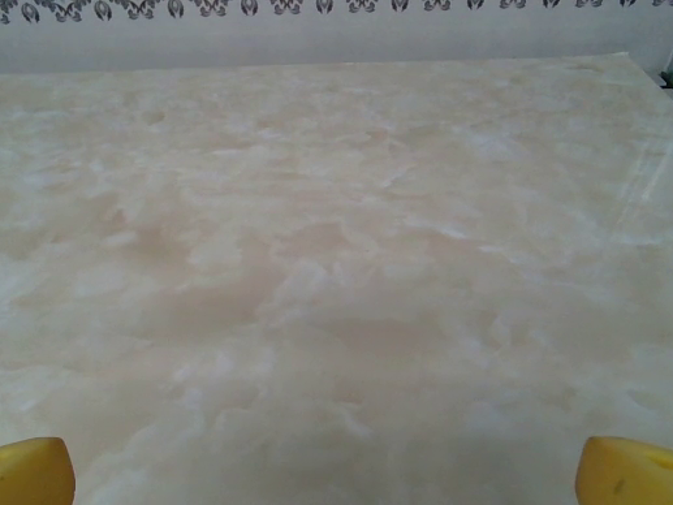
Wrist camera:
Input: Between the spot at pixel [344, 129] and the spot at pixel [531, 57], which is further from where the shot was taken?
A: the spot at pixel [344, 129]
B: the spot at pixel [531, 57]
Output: B
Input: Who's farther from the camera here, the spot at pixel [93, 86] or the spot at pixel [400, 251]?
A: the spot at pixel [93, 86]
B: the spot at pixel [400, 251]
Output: A
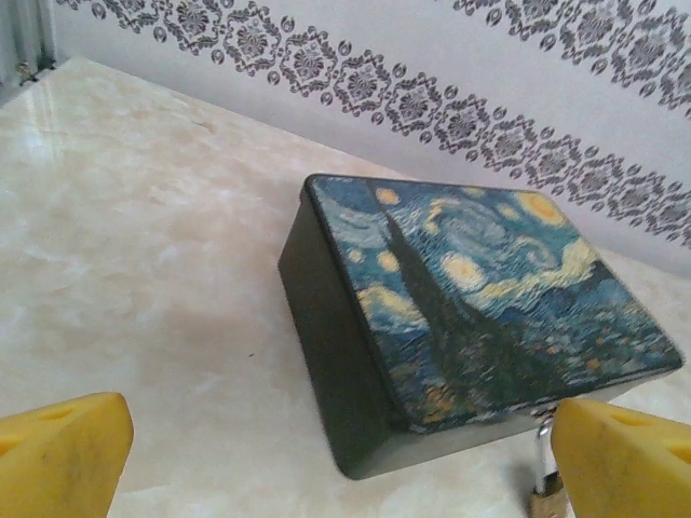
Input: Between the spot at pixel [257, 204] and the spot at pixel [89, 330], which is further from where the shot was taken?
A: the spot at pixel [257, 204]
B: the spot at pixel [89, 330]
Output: A
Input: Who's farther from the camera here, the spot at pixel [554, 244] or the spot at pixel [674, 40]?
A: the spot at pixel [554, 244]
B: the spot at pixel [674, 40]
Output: B
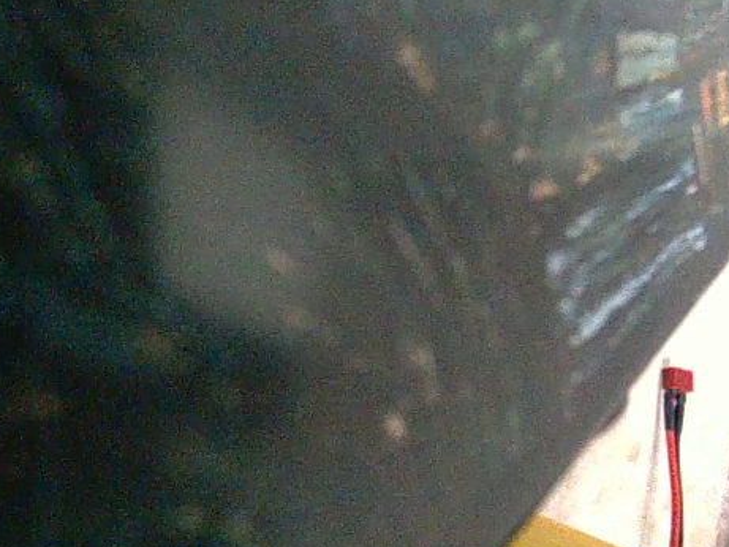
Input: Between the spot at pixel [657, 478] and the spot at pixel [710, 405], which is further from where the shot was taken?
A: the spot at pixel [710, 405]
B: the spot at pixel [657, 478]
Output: A
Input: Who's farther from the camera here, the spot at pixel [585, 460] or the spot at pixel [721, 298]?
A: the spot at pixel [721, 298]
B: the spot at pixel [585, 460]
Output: A
